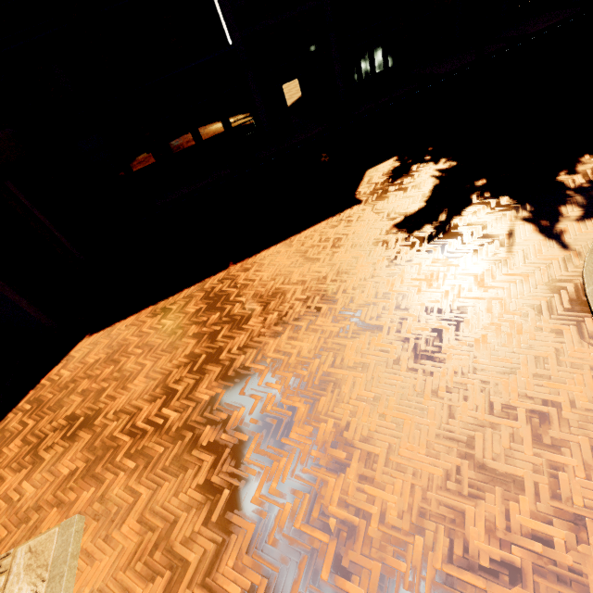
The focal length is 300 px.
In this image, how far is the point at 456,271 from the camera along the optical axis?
5316 millimetres

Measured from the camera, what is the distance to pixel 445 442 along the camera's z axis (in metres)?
3.48

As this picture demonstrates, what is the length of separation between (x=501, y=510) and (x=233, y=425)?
3.35 metres

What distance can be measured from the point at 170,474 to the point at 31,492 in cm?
252

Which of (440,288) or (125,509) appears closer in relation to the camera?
(125,509)

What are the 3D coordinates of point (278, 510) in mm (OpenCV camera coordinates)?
(-214, 2525, 3506)

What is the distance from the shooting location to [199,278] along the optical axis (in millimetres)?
7824

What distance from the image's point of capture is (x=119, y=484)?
4.35 m

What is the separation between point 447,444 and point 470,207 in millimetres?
5206

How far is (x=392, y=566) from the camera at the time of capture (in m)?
2.88

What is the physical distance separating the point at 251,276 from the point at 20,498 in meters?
5.51

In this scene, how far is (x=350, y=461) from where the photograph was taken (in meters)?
3.64

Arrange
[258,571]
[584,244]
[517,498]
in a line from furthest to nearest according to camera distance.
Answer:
1. [584,244]
2. [258,571]
3. [517,498]

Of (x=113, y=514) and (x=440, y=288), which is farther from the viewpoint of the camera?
(x=440, y=288)

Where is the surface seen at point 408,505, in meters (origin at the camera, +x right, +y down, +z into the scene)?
(1.20, 2.24, 3.17)

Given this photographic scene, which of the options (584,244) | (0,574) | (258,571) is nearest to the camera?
(258,571)

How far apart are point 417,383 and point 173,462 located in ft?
12.1

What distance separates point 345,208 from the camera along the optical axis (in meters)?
8.15

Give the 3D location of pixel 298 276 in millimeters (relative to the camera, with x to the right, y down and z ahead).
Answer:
(51, -443, 6590)

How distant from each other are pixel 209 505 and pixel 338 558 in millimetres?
1700

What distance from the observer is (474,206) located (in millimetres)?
6484

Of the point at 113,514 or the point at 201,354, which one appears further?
the point at 201,354

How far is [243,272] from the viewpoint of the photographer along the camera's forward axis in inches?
290
